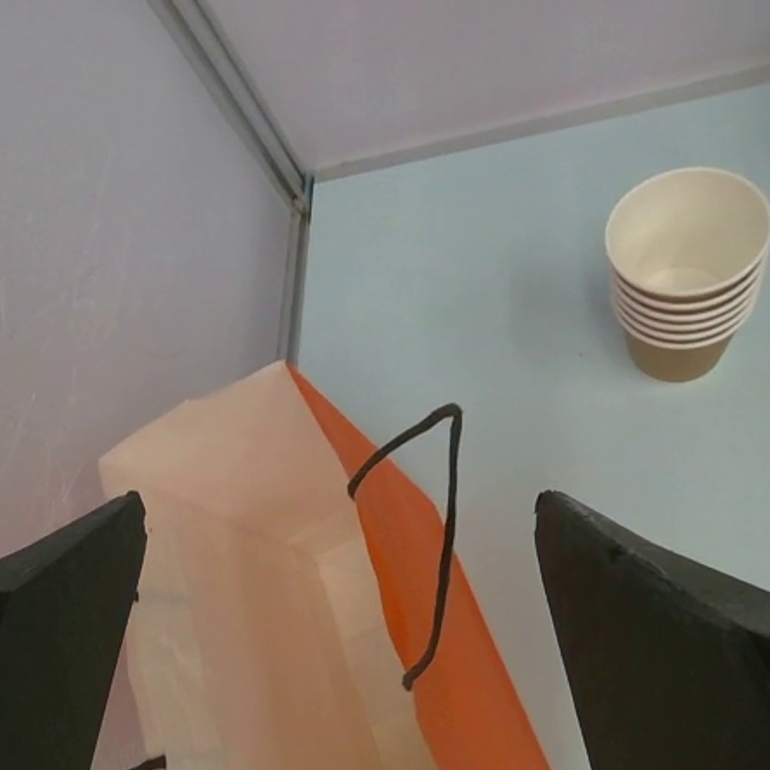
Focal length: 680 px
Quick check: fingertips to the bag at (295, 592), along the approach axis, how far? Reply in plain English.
In the gripper's forward direction, the gap from the tips to the bag at (295, 592) measures 0.13 m.

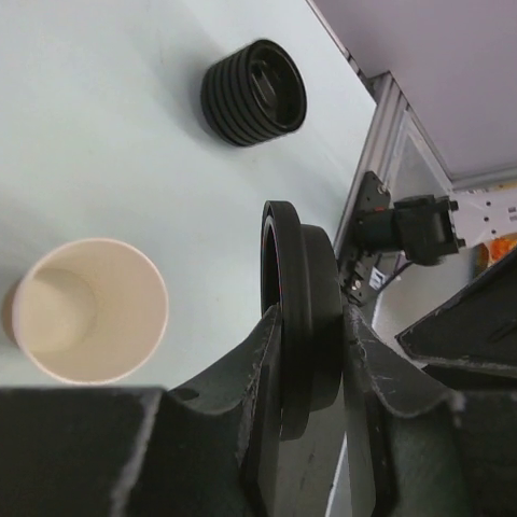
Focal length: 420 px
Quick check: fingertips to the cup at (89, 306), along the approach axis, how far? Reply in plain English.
In the gripper's forward direction, the gap from the tips to the cup at (89, 306) measures 0.10 m.

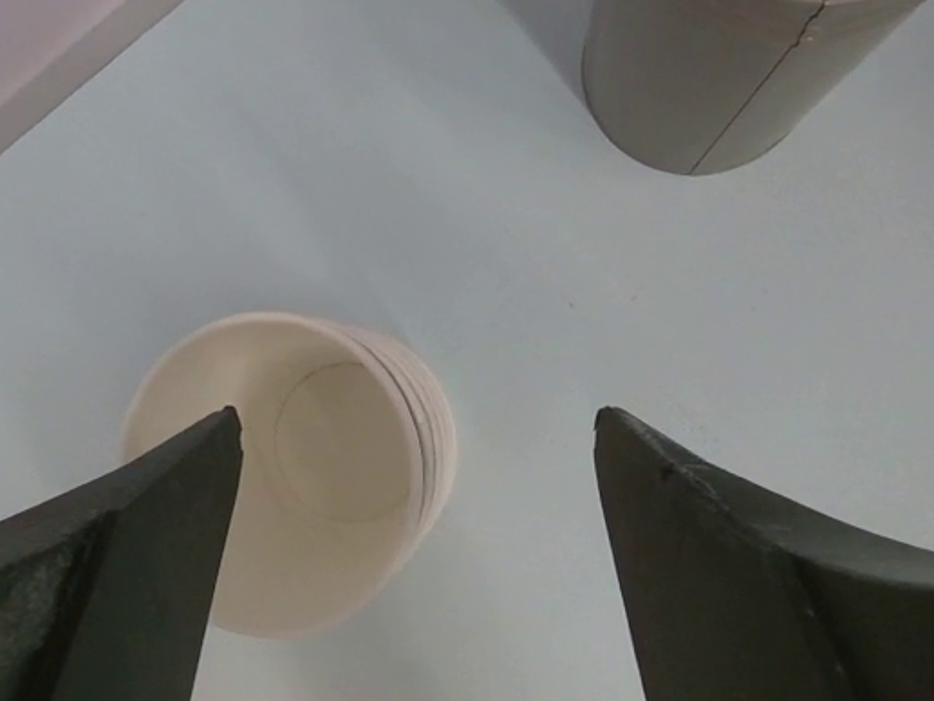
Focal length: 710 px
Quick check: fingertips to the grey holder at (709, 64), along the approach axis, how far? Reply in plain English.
In the gripper's forward direction, the gap from the tips to the grey holder at (709, 64) measures 0.13 m.

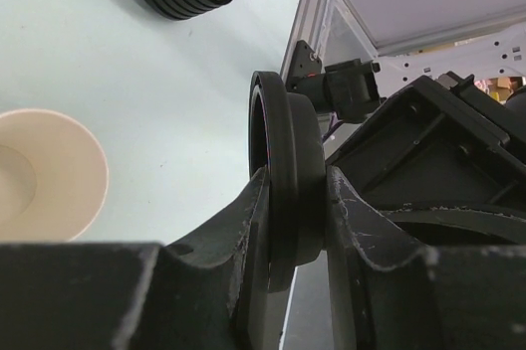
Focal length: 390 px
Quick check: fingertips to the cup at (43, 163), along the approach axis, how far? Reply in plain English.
In the gripper's forward direction, the gap from the tips to the cup at (43, 163) measures 0.09 m.

